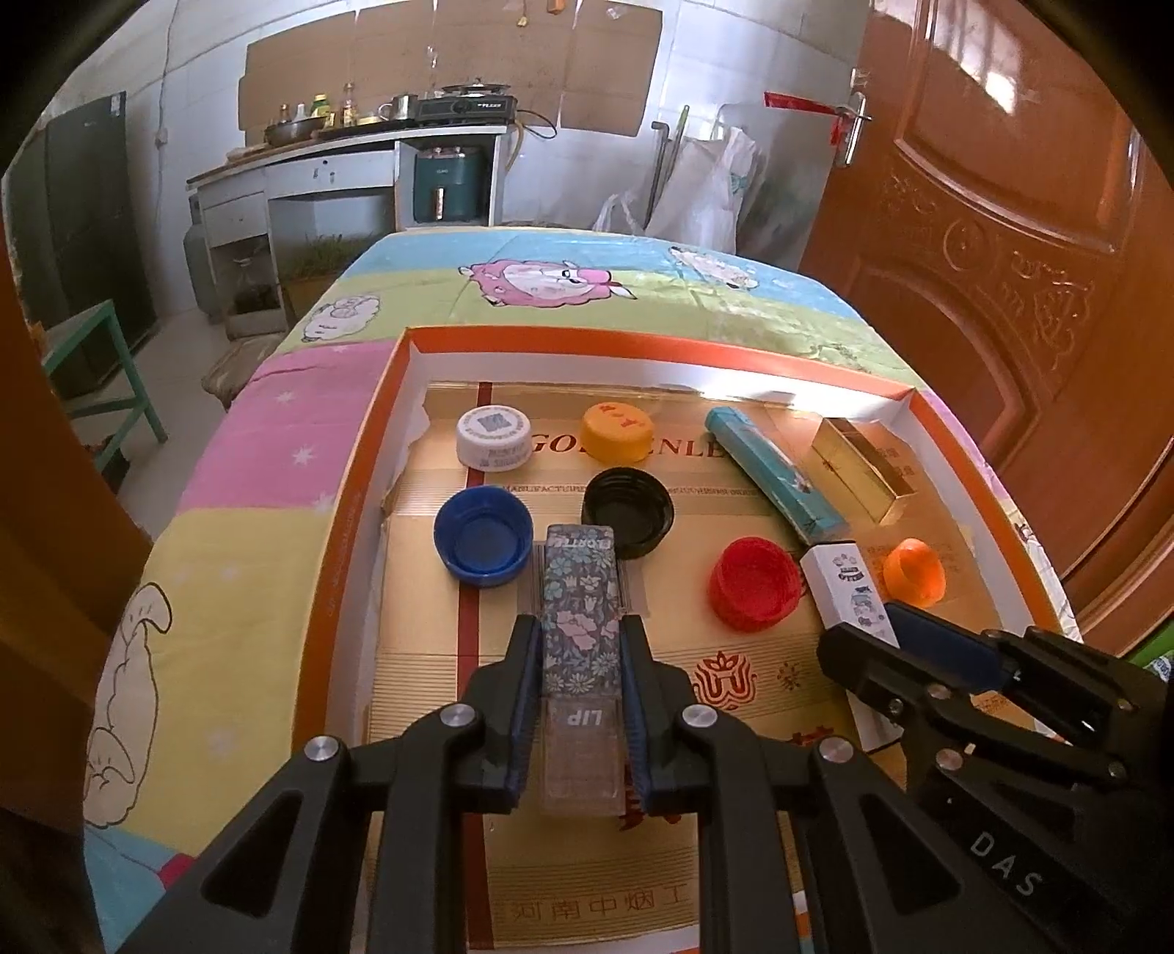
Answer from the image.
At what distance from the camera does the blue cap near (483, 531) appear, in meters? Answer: 0.135 m
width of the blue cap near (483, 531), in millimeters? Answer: 30 mm
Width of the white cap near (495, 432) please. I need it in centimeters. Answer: 2.8 cm
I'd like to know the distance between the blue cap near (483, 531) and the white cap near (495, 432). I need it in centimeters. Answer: 4.7 cm
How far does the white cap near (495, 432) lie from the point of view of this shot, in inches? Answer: 6.5 in
